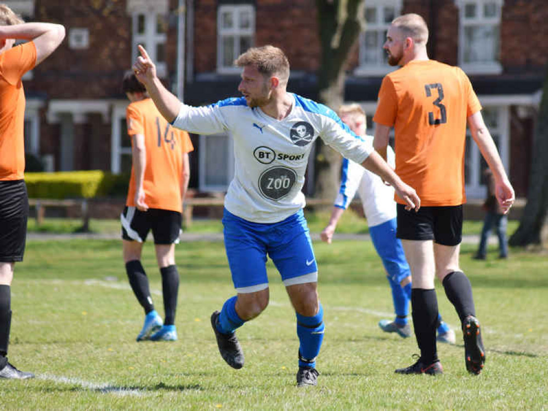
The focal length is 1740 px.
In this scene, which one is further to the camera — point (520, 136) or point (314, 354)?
point (520, 136)

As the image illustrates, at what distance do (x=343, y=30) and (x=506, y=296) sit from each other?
2520cm

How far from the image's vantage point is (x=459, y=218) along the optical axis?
37.2ft

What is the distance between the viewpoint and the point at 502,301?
70.5ft

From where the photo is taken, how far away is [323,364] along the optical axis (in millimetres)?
12250

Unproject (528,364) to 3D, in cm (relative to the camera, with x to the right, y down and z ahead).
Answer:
(175, 109, 1198)

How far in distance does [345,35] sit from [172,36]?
18.8 meters

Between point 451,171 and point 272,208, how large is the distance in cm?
148

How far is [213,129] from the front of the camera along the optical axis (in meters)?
10.0

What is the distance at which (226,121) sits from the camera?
10086 millimetres

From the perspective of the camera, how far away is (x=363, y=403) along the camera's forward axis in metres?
9.20

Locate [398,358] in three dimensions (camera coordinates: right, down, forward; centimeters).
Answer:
(92, 113, 1288)

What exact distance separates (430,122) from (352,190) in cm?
406

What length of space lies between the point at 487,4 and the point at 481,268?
29.0 meters

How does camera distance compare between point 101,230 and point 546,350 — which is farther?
point 101,230

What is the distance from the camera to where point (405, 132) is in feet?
36.7

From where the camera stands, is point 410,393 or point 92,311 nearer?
point 410,393

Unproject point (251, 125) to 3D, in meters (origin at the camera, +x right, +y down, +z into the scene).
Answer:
(-0.13, -0.46, 10.04)

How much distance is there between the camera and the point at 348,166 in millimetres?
15094

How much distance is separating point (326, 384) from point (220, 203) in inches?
1527

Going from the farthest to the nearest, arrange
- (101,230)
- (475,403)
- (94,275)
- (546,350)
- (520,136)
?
(520,136) → (101,230) → (94,275) → (546,350) → (475,403)

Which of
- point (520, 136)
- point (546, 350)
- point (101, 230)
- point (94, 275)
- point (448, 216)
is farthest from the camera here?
point (520, 136)

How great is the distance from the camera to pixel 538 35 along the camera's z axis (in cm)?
5775
